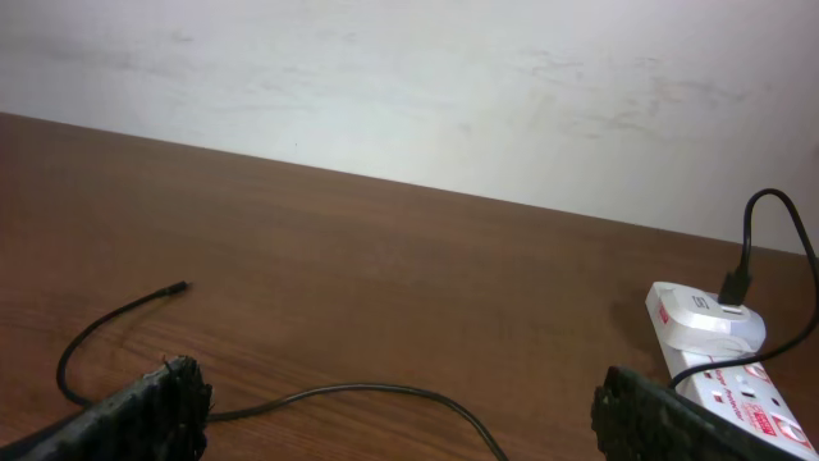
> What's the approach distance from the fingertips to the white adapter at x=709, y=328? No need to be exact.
That'd be 7 inches.
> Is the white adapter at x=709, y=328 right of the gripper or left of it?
I'd say right.
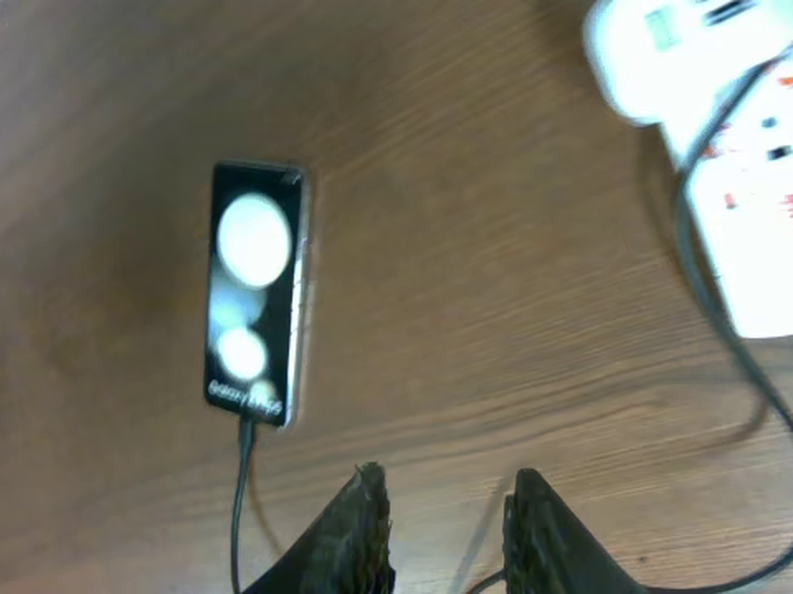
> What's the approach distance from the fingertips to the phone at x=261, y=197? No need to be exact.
That'd be 10 inches.
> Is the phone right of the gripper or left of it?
I'd say left.
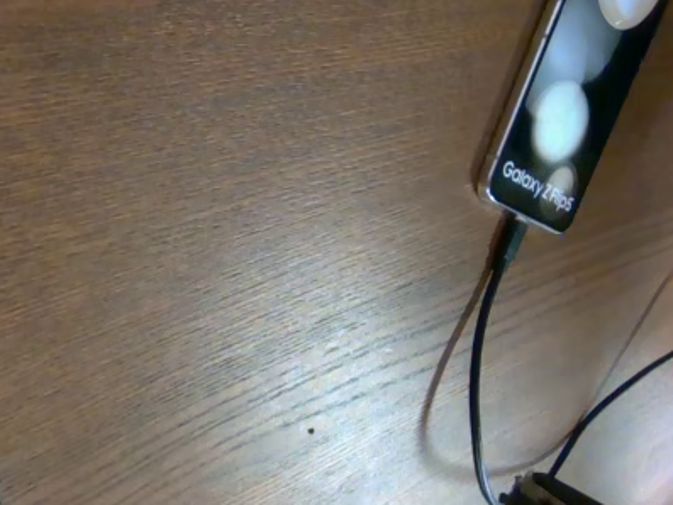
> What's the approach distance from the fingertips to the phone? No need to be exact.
That'd be 8 inches.
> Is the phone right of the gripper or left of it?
I'd say right.
